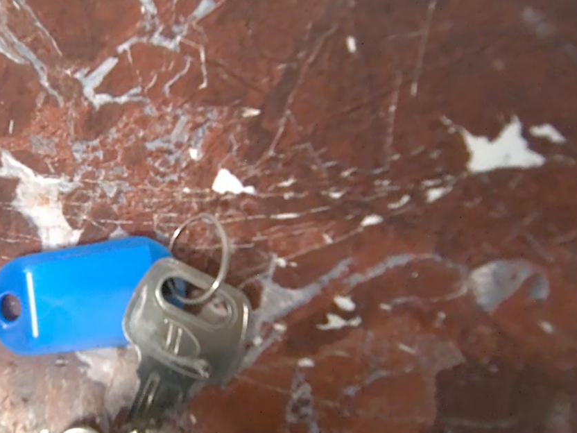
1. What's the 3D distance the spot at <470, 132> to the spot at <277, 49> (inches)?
1.6
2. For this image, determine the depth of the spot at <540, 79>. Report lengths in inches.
4.2
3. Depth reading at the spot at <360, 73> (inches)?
4.2
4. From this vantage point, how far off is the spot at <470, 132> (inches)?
4.2
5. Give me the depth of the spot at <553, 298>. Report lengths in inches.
4.1
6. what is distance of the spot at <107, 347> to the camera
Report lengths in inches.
3.9
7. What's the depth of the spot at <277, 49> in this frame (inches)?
4.2
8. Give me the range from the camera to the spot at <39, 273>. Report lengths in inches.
3.9
